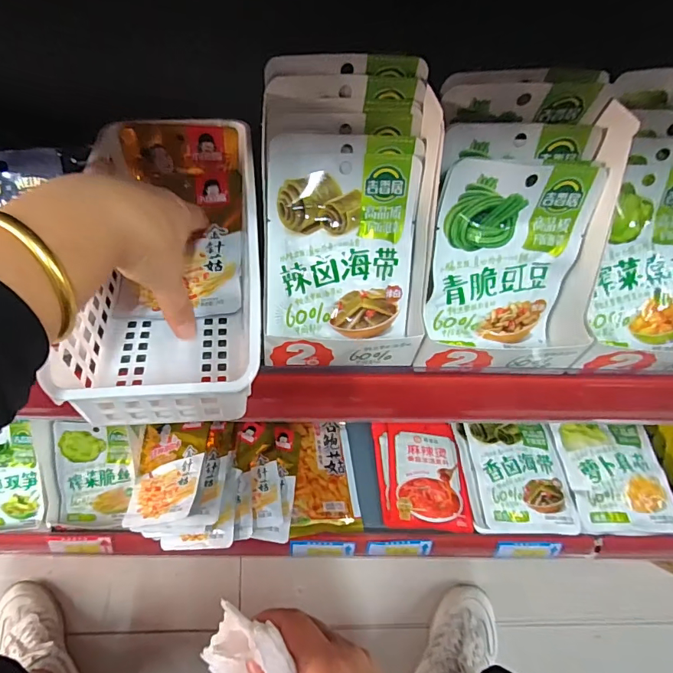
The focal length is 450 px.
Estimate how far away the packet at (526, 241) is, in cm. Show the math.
Edge pixels: (516, 162), (516, 345)
Physical span ≈ 13.3 cm
Apparent span = 345 − 162 = 183 px
Depth = focal length × physical span / apparent span = 450 × 13.3 / 183 = 32.7 cm
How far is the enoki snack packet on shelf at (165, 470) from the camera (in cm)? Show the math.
Edge pixels: (179, 424), (156, 525)
Physical span ≈ 13.5 cm
Apparent span = √((179 − 156)² + (525 − 424)²) = 104 px
Depth = focal length × physical span / apparent span = 450 × 13.5 / 104 = 58.4 cm
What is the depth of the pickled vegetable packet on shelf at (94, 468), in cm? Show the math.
Edge pixels: (86, 423), (86, 529)
Physical span ≈ 14.5 cm
Apparent span = 529 − 423 = 106 px
Depth = focal length × physical span / apparent span = 450 × 14.5 / 106 = 61.6 cm
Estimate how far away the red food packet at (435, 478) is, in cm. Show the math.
Edge pixels: (432, 424), (432, 528)
Physical span ≈ 15.4 cm
Apparent span = 528 − 424 = 104 px
Depth = focal length × physical span / apparent span = 450 × 15.4 / 104 = 66.6 cm
